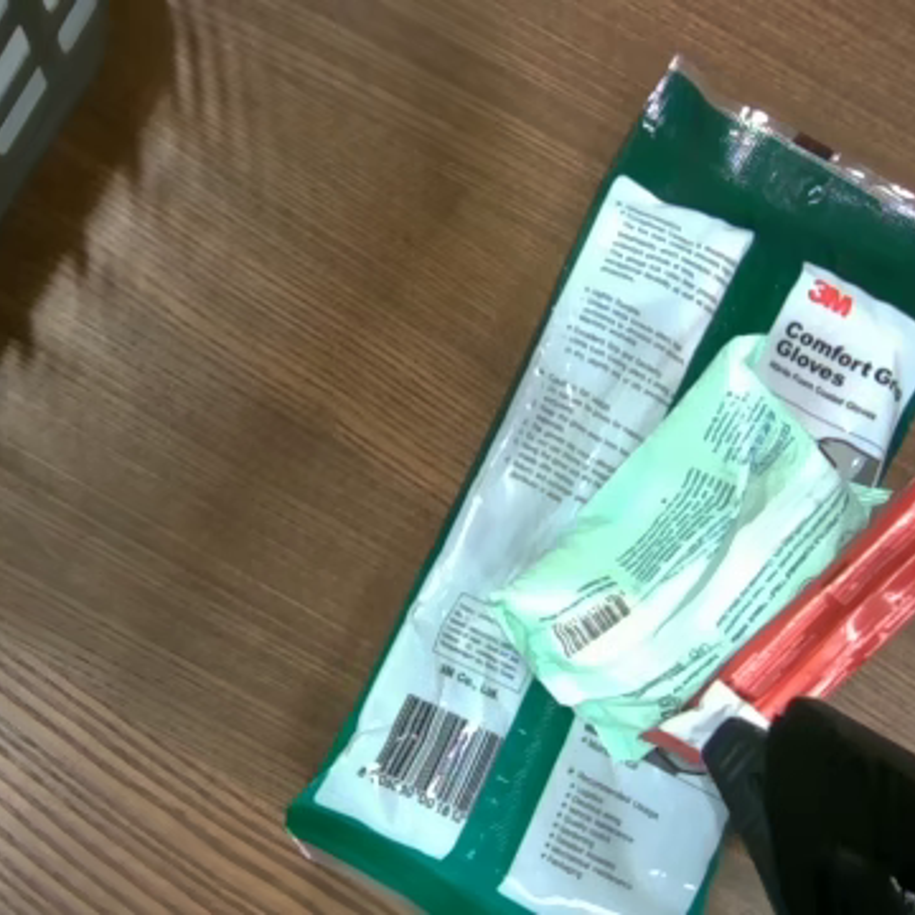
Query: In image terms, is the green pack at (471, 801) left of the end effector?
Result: no
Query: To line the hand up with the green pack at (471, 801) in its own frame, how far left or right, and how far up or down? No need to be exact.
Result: Go 2 in to the right and 6 in down.
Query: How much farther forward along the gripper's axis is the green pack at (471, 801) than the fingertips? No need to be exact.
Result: The green pack at (471, 801) is 5 in ahead.
